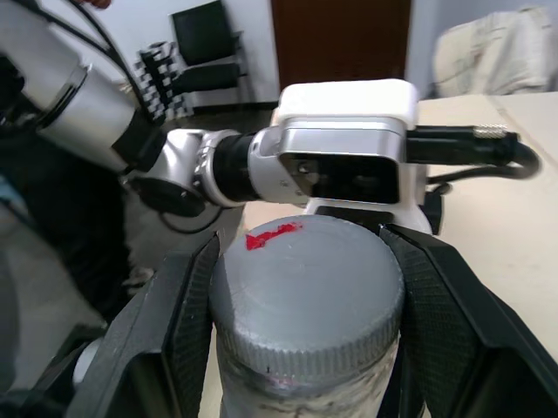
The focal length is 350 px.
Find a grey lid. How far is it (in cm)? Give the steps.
Pixel: (307, 302)
Edges: (211, 286), (401, 306)
Size in the image = √((401 − 211)² + (306 − 286)²) = 191 px
Physical size ≈ 4.4 cm
Distance from the camera = focal length × physical size / size in the image = 350 × 4.4 / 191 = 8.1 cm
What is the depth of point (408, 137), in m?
0.117
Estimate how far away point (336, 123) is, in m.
0.119
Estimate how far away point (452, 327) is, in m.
0.063
